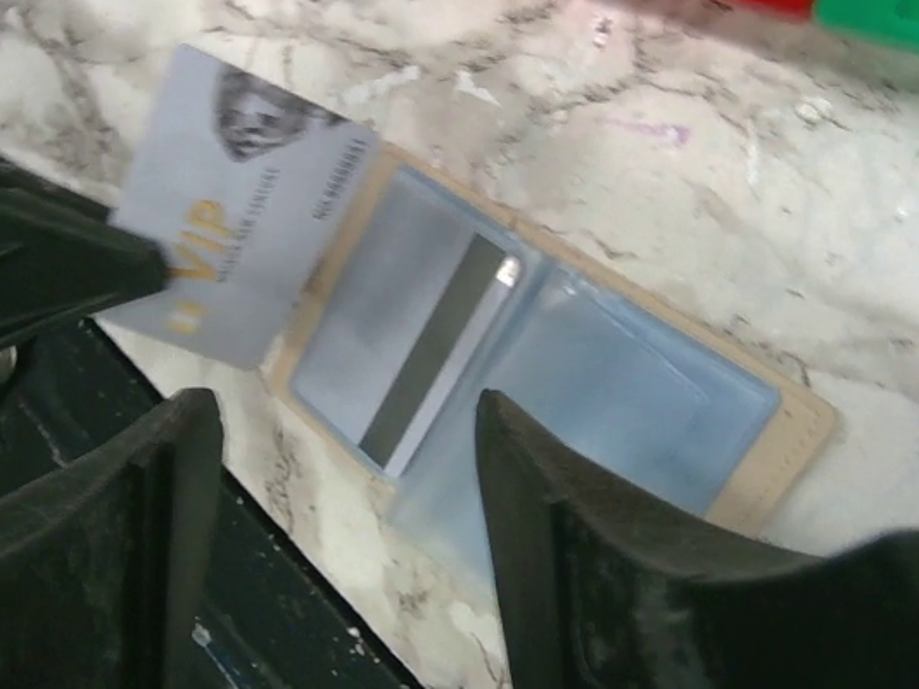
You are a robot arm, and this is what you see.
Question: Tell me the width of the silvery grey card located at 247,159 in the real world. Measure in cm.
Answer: Around 5.3 centimetres.

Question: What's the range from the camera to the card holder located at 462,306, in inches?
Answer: Around 9.4 inches.

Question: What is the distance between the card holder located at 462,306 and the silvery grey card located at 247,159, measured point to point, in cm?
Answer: Around 8.9 centimetres.

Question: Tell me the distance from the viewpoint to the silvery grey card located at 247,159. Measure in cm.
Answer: Around 18.4 centimetres.

